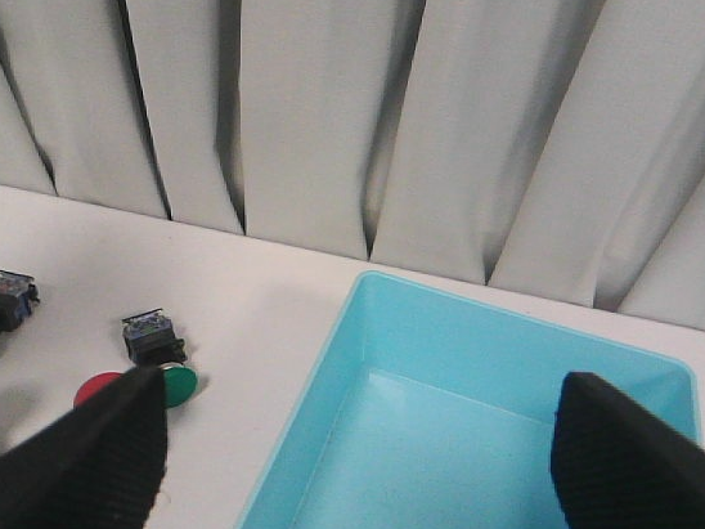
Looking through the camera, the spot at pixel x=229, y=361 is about 525 millimeters away.
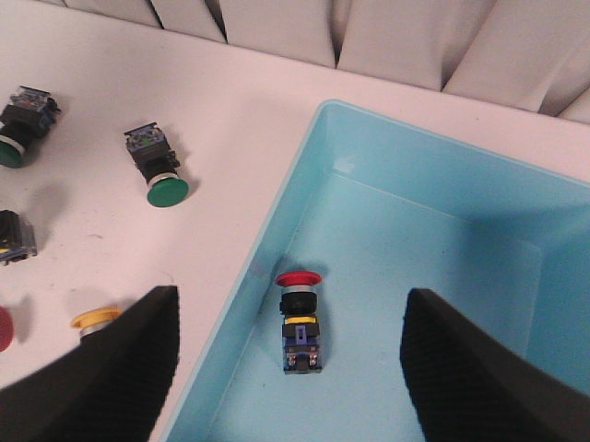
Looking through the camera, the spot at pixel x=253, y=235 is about 427 millimeters away.
